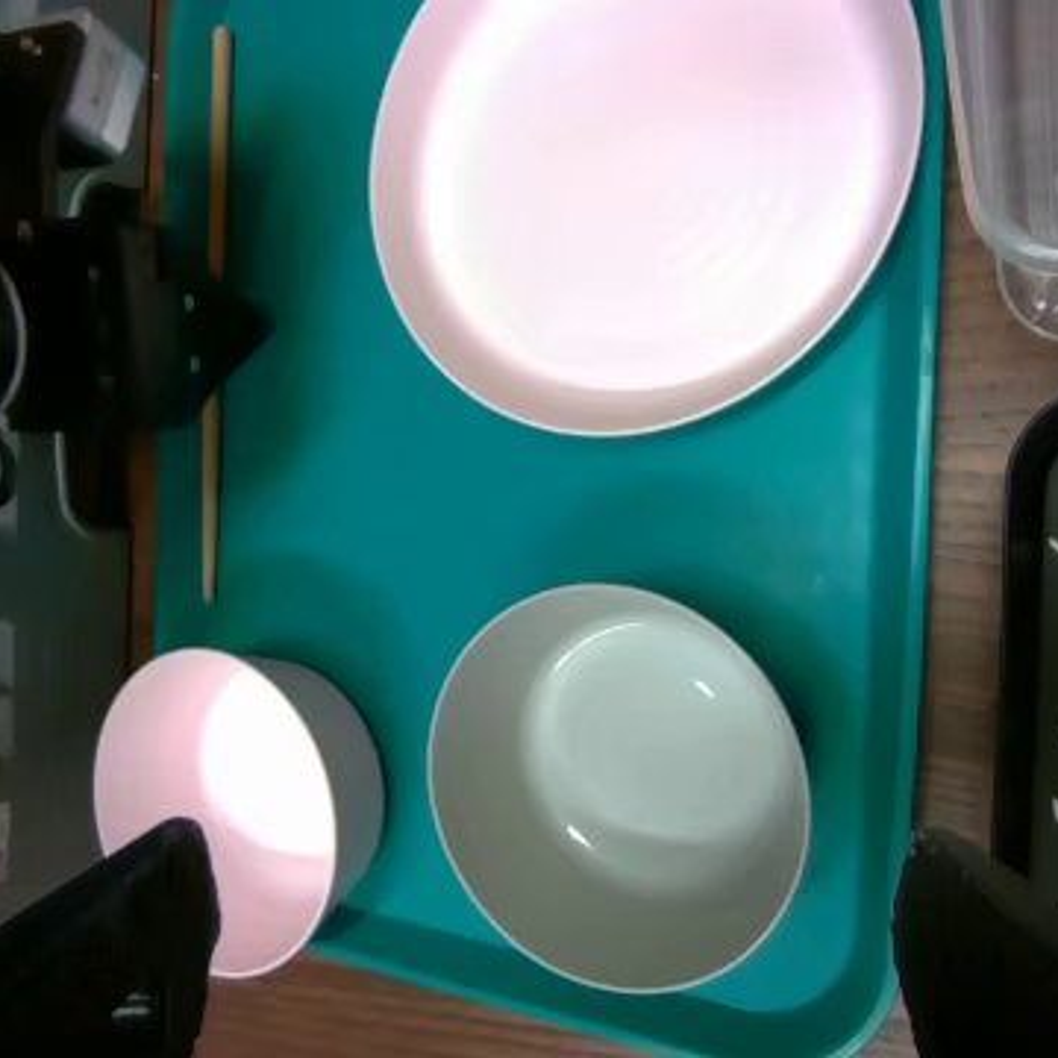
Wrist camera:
Is the smaller pink dish near (236, 750) on the right-hand or left-hand side of the bowl near (612, 747) in this picture?

Left.

is a 200 mm opening between the fingers too small for the bowl near (612, 747)? True or false?

False.

